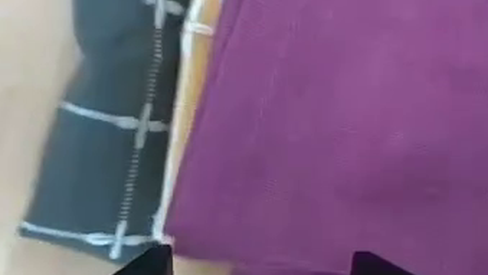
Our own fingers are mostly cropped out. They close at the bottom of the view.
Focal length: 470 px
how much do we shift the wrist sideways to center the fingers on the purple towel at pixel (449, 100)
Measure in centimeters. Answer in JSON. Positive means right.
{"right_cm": 5.9}
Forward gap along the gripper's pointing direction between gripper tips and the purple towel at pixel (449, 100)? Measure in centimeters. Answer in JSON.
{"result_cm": 4.5}
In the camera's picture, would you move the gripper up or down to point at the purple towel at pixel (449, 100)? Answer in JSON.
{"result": "up"}
